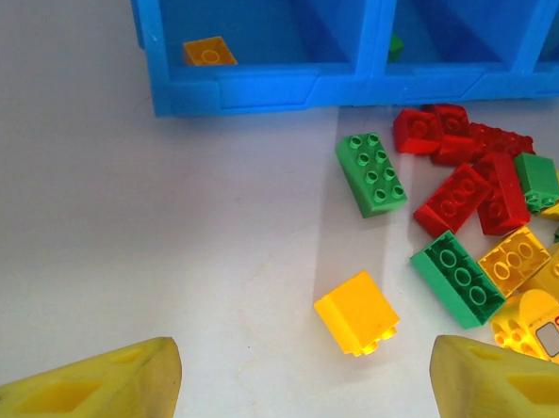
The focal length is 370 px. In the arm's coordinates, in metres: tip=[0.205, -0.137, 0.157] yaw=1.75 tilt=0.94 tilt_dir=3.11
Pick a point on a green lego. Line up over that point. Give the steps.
Green lego: at (536, 170)
Where the gripper would land: (239, 382)
Error right in the image ≈ 0.235 m
Error up in the image ≈ 0.161 m
Image right, in the arm's axes = (cos(yaw), sin(yaw)) = (cos(1.75), sin(1.75)) = (-0.178, 0.984)
Image up, in the arm's axes = (-sin(yaw), cos(yaw)) = (-0.984, -0.178)
Move = error right × image right + error up × image up = 0.235 × (-0.178, 0.984) + 0.161 × (-0.984, -0.178) = (-0.200, 0.203) m
Goal = tip + move = (0.205, -0.137) + (-0.200, 0.203) = (0.005, 0.066) m
Distance to move = √((-0.200)² + 0.203²) = 0.285 m
Lined up before the move (within 0.02 m)? 0.285 ≥ 0.02, so no
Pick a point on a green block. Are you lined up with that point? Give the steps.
Green block: at (377, 189)
Where the gripper would land: (239, 382)
Error right in the image ≈ 0.089 m
Error up in the image ≈ 0.128 m
Image right, in the arm's axes = (cos(yaw), sin(yaw)) = (cos(1.75), sin(1.75)) = (-0.178, 0.984)
Image up, in the arm's axes = (-sin(yaw), cos(yaw)) = (-0.984, -0.178)
Move = error right × image right + error up × image up = 0.089 × (-0.178, 0.984) + 0.128 × (-0.984, -0.178) = (-0.142, 0.065) m
Goal = tip + move = (0.205, -0.137) + (-0.142, 0.065) = (0.063, -0.072) m
Distance to move = √((-0.142)² + 0.065²) = 0.156 m
Lined up (within 0.02 m)? 0.156 ≥ 0.02, so no
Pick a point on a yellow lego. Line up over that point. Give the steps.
Yellow lego: at (356, 313)
Where the gripper would land: (239, 382)
Error right in the image ≈ 0.062 m
Error up in the image ≈ 0.036 m
Image right, in the arm's axes = (cos(yaw), sin(yaw)) = (cos(1.75), sin(1.75)) = (-0.178, 0.984)
Image up, in the arm's axes = (-sin(yaw), cos(yaw)) = (-0.984, -0.178)
Move = error right × image right + error up × image up = 0.062 × (-0.178, 0.984) + 0.036 × (-0.984, -0.178) = (-0.046, 0.055) m
Goal = tip + move = (0.205, -0.137) + (-0.046, 0.055) = (0.159, -0.082) m
Distance to move = √((-0.046)² + 0.055²) = 0.072 m
Lined up before the move (within 0.02 m)? 0.072 ≥ 0.02, so no
